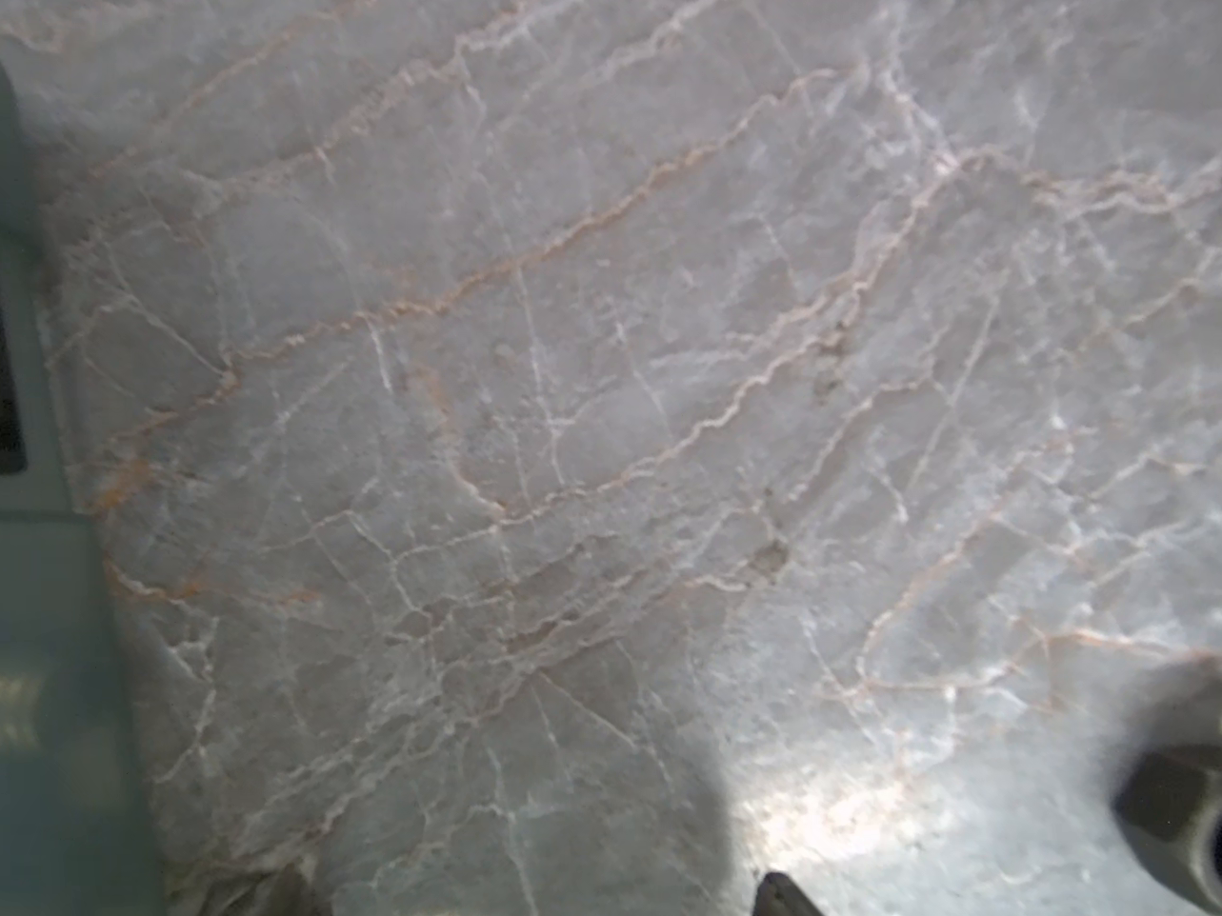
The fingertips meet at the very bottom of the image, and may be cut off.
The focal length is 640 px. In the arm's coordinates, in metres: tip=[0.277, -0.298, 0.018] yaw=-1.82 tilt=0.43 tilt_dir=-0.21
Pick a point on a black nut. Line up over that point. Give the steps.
Black nut: at (1187, 806)
Spot straight below the gripper: (515, 855)
Error right in the picture ~ 0.100 m
Error up in the picture ~ 0.013 m
Picture right, in the arm's axes = (cos(yaw), sin(yaw)) = (cos(-1.82), sin(-1.82)) = (-0.247, -0.969)
Picture up, in the arm's axes = (-sin(yaw), cos(yaw)) = (0.969, -0.247)
Move = error right * picture right + error up * picture up = 0.100 * (-0.247, -0.969) + 0.013 * (0.969, -0.247) = (-0.012, -0.100) m
New position = tip + move = (0.277, -0.298) + (-0.012, -0.100) = (0.265, -0.398) m
Length of the move = sqrt((-0.012)**2 + (-0.100)**2) = 0.101 m
Lined up before moving (within 0.02 m)? 0.101 >= 0.02, so no
